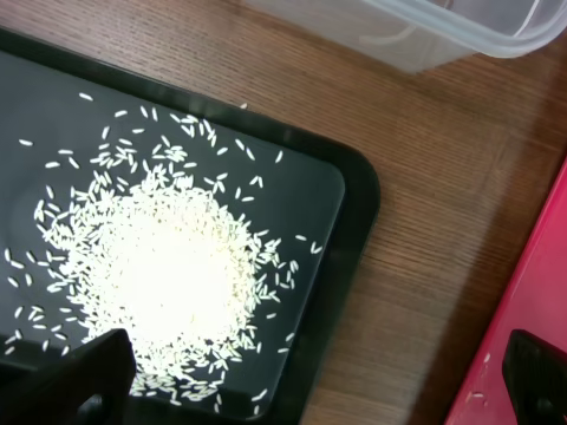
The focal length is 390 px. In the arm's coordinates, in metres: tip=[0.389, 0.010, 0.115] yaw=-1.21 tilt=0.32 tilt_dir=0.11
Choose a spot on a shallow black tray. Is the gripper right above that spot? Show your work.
Shallow black tray: at (349, 194)
Spot straight below the gripper: (302, 241)
Error right in the picture ~ 0.025 m
Error up in the picture ~ 0.027 m
Picture right, in the arm's axes = (cos(yaw), sin(yaw)) = (cos(-1.21), sin(-1.21)) = (0.353, -0.936)
Picture up, in the arm's axes = (-sin(yaw), cos(yaw)) = (0.936, 0.353)
Move = error right * picture right + error up * picture up = 0.025 * (0.353, -0.936) + 0.027 * (0.936, 0.353) = (0.034, -0.014) m
Goal = tip + move = (0.389, 0.010) + (0.034, -0.014) = (0.423, -0.004) m
Distance to move = sqrt(0.034**2 + (-0.014)**2) = 0.037 m
Lined up (within 0.02 m)? 0.037 >= 0.02, so no
